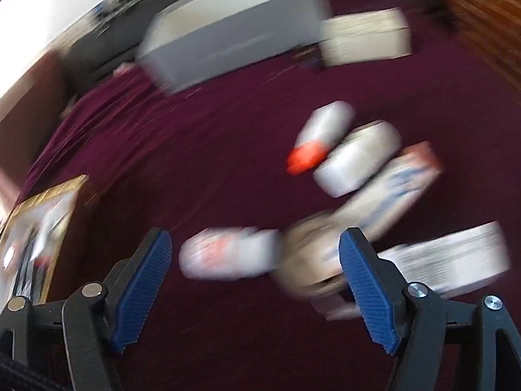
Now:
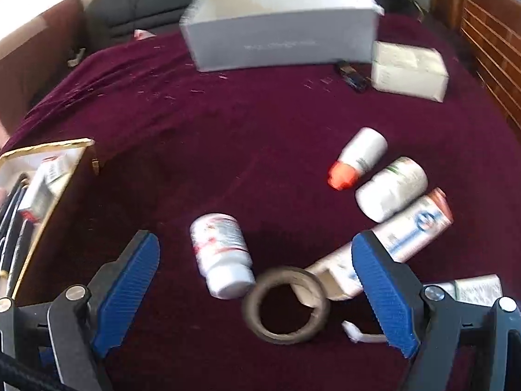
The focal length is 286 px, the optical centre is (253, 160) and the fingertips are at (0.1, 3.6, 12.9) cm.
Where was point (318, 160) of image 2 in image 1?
[284, 147]
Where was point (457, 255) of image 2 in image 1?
[447, 209]
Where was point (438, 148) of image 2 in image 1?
[408, 103]
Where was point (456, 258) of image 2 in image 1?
[447, 213]
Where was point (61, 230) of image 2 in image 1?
[69, 268]
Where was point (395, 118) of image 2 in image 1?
[360, 86]
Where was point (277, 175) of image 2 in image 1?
[248, 171]
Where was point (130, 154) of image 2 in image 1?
[120, 184]
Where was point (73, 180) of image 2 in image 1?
[74, 218]
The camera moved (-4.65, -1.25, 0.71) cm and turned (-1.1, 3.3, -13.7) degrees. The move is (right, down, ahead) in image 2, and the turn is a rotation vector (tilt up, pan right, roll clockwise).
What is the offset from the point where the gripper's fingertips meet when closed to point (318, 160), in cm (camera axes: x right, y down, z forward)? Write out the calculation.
Same point in image 1: (284, 147)
Lens distortion: small
With the camera's turn undone = (284, 147) rotated by (1.1, -3.3, 13.7) degrees = (270, 147)
Disparity in x = 270 - 318 = -48 px
Pixels from centre = 270 - 253 = 17 px
Depth = (focal length * move right - pixels from centre * move ahead) / disparity = (286 * (-4.65) - 17 * 0.71) / (-48) = (-1329.9 - 12.07) / (-48) = -1341.97 / (-48) = 28.0 cm
Right of the camera = (x - centre x) * depth / focal length = (318 - 253) * 28.0 / 286 = 6.4 cm
Down from the camera = (y - centre y) * depth / focal length = (160 - 160) * 28.0 / 286 = 0.0 cm
From the fingertips = (right, down, depth) - fingertips = (6.4, 0.0, 28.0) - (0.1, 3.6, 12.9) = (6.3, -3.6, 15.1) cm
If I closed now, would that point be between the fingertips? no
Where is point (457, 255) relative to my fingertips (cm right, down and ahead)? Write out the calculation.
Same point in image 1: (447, 209)
Lens distortion: too large to triangulate
Depth by eye: about 18.3 cm
Right of the camera: about 17.0 cm
Down from the camera: about 7.9 cm
From the fingertips = (right, down, depth) - fingertips = (17.0, 7.9, 18.3) - (0.1, 3.6, 12.9) = (16.9, 4.3, 5.4) cm
If I closed now, would that point be between the fingertips? no
